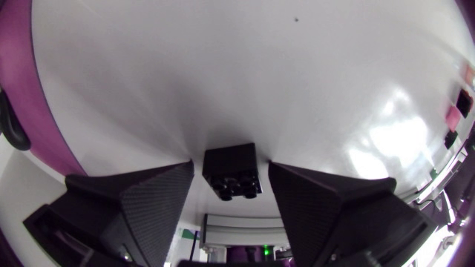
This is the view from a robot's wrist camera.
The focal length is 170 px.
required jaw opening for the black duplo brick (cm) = 3
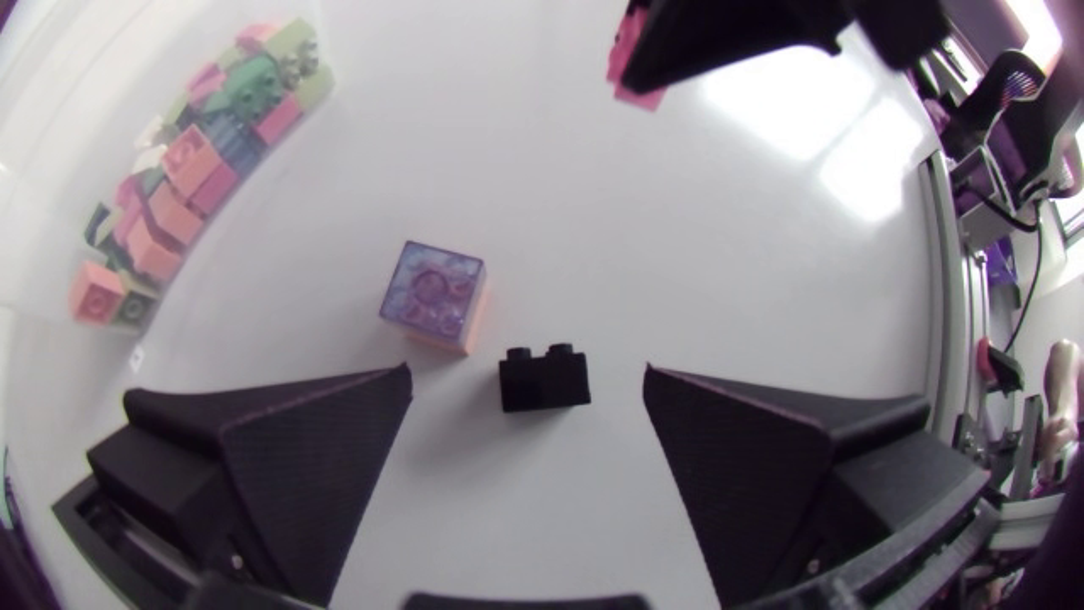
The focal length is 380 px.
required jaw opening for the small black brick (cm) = 2
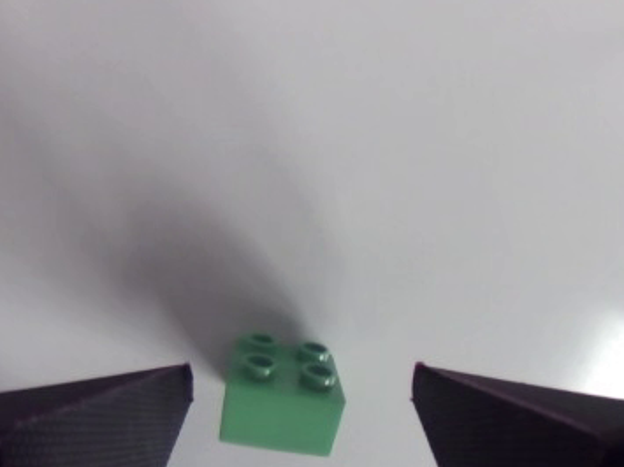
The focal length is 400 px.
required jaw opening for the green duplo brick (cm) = 3
